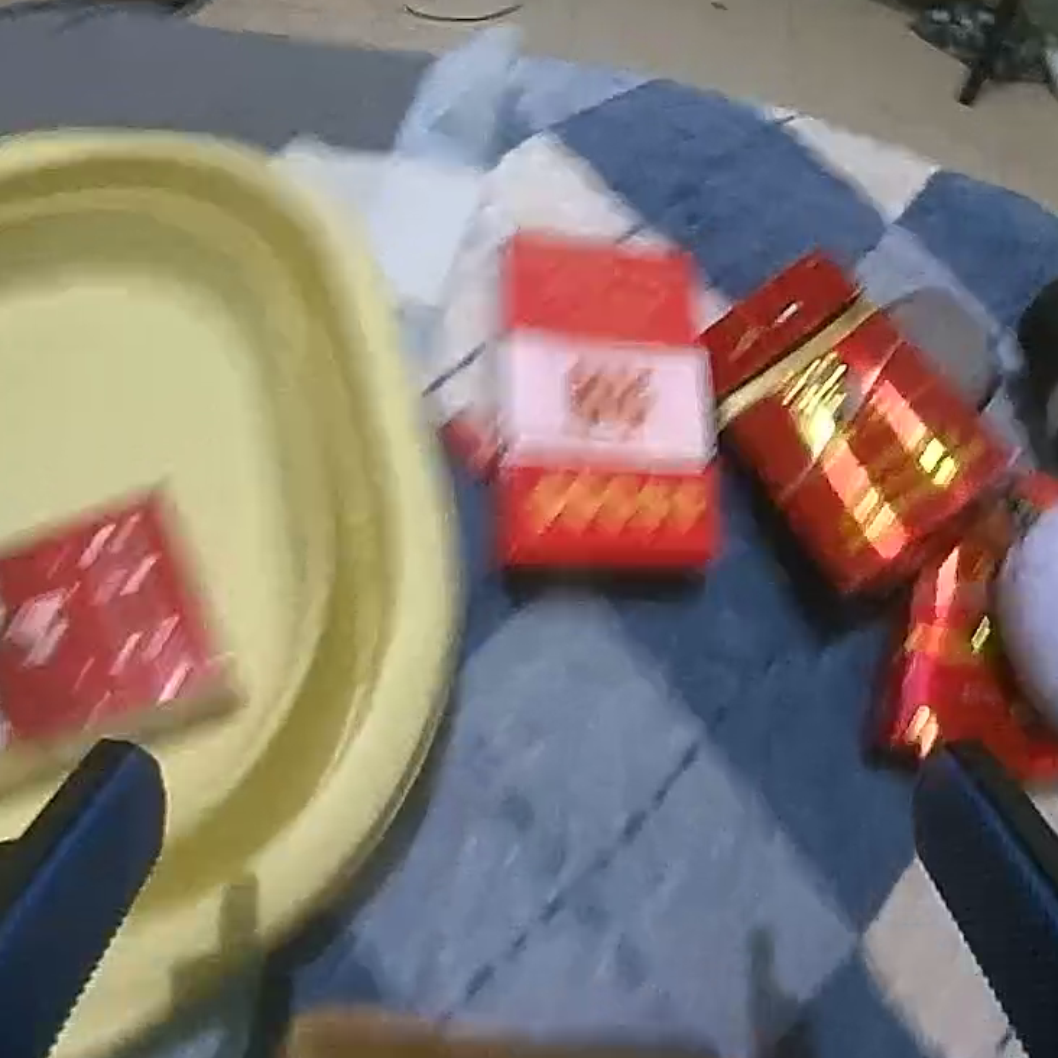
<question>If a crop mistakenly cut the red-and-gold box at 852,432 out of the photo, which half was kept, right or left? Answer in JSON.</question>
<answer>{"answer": "left"}</answer>
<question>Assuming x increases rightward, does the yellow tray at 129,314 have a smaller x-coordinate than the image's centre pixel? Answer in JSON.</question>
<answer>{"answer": "yes"}</answer>
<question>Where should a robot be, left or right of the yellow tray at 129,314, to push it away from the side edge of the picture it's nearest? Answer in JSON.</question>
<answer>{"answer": "left"}</answer>
